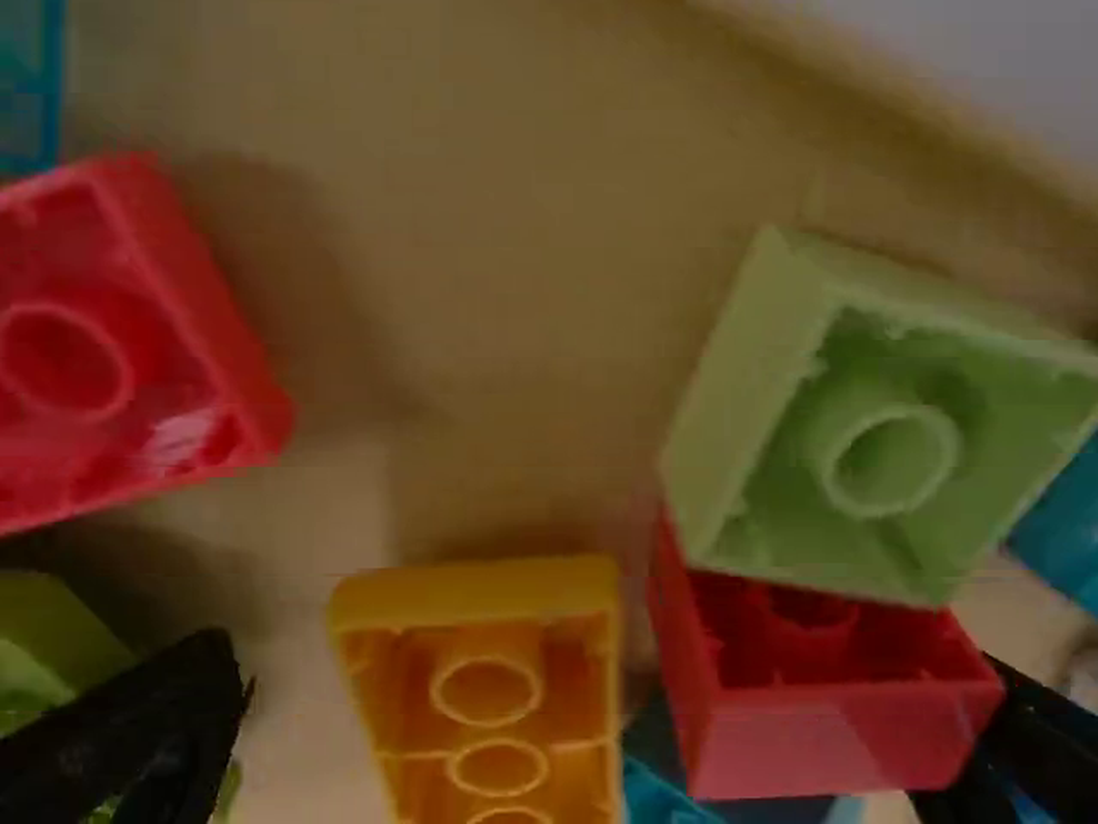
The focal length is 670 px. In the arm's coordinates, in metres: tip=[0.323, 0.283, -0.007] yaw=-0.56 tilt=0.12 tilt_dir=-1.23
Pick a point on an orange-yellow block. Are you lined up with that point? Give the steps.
Orange-yellow block: pixel (482, 665)
Where the gripper would land: (567, 661)
Offset right in the picture ~ -0.012 m
Offset up in the picture ~ 0.003 m
Picture right, in the arm's axes = (cos(yaw), sin(yaw)) = (cos(-0.56), sin(-0.56)) = (0.847, -0.531)
Picture up, in the arm's axes = (-sin(yaw), cos(yaw)) = (0.531, 0.847)
Move = offset right * picture right + offset up * picture up = -0.012 * (0.847, -0.531) + 0.003 * (0.531, 0.847) = (-0.009, 0.009) m
Goal = tip + move = (0.323, 0.283) + (-0.009, 0.009) = (0.314, 0.292) m
Length of the move = sqrt((-0.009)**2 + 0.009**2) = 0.013 m
Lined up (within 0.02 m)? 0.013 < 0.02, so yes
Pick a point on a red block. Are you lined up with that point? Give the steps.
Red block: pixel (807, 694)
Where the gripper would land: (567, 661)
Offset right in the picture ~ 0.024 m
Offset up in the picture ~ 0.015 m, after correcting for the viewing angle (in raw pixels, the point is below the landing spot)
Picture right, in the arm's axes = (cos(yaw), sin(yaw)) = (cos(-0.56), sin(-0.56)) = (0.847, -0.531)
Picture up, in the arm's axes = (-sin(yaw), cos(yaw)) = (0.531, 0.847)
Move = offset right * picture right + offset up * picture up = 0.024 * (0.847, -0.531) + 0.015 * (0.531, 0.847) = (0.028, 0.000) m
Goal = tip + move = (0.323, 0.283) + (0.028, 0.000) = (0.351, 0.283) m
Length of the move = sqrt(0.028**2 + 0.000**2) = 0.028 m
Lined up (within 0.02 m)? 0.028 >= 0.02, so no
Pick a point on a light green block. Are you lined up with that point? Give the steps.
Light green block: pixel (879, 412)
Where the gripper would land: (567, 661)
Offset right in the picture ~ 0.030 m
Offset up in the picture ~ 0.045 m
Picture right, in the arm's axes = (cos(yaw), sin(yaw)) = (cos(-0.56), sin(-0.56)) = (0.847, -0.531)
Picture up, in the arm's axes = (-sin(yaw), cos(yaw)) = (0.531, 0.847)
Move = offset right * picture right + offset up * picture up = 0.030 * (0.847, -0.531) + 0.045 * (0.531, 0.847) = (0.049, 0.022) m
Goal = tip + move = (0.323, 0.283) + (0.049, 0.022) = (0.372, 0.305) m
Length of the move = sqrt(0.049**2 + 0.022**2) = 0.054 m
Lined up (within 0.02 m)? 0.054 >= 0.02, so no
